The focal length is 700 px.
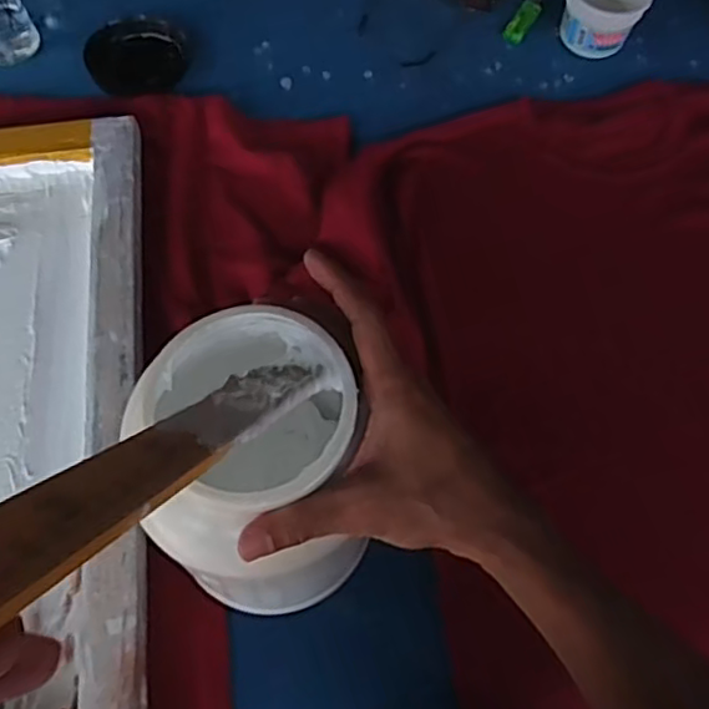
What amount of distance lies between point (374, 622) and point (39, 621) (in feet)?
0.811

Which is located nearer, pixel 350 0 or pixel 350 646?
pixel 350 646

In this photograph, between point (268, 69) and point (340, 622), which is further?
point (268, 69)

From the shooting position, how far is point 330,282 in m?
0.377

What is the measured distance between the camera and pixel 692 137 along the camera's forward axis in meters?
0.740

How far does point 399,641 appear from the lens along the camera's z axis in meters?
0.550

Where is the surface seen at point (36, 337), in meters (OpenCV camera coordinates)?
(-0.288, -0.021, 0.644)

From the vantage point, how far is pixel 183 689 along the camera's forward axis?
0.542 metres

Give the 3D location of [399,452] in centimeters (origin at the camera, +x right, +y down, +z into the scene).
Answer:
(2.3, 4.7, 36.2)

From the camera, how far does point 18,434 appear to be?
61.4cm

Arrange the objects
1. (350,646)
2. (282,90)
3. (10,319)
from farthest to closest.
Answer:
(282,90), (10,319), (350,646)

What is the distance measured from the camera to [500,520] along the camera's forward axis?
0.365 meters

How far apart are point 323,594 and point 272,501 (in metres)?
0.235

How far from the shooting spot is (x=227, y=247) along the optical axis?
2.222ft

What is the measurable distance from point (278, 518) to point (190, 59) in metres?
0.625

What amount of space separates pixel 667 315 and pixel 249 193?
43.7 centimetres

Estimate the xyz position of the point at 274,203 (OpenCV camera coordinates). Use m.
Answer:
(-0.081, -0.156, 0.696)

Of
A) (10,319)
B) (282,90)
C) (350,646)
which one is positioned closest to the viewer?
(350,646)

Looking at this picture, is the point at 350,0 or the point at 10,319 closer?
the point at 10,319

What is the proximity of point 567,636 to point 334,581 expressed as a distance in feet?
0.703

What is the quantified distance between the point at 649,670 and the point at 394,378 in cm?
20.0

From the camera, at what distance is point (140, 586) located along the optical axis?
0.544 metres

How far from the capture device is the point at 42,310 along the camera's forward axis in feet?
2.143
